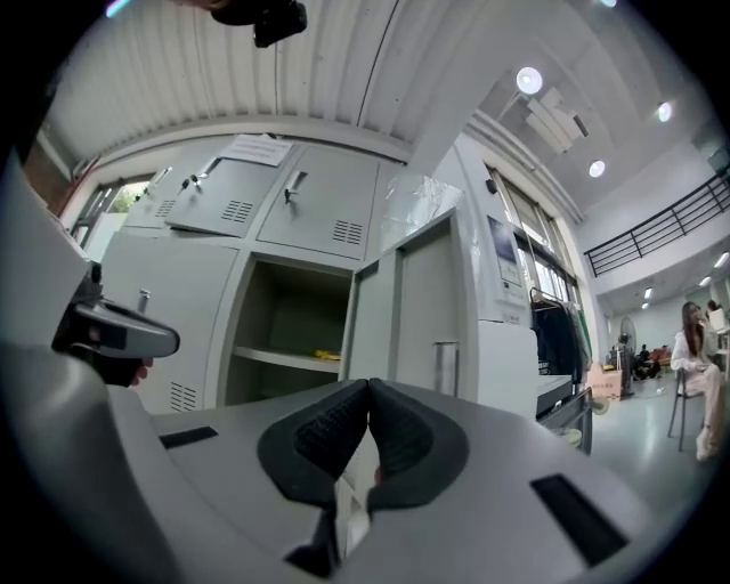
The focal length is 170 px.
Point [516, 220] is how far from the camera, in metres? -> About 2.272 m.
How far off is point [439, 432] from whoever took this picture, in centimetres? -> About 5.3 cm.
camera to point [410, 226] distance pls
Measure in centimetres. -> About 52.8 cm.
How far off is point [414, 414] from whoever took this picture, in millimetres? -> About 69 mm.
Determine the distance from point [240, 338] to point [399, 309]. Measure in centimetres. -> About 35.9 cm.
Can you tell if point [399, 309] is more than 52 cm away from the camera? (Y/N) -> N.
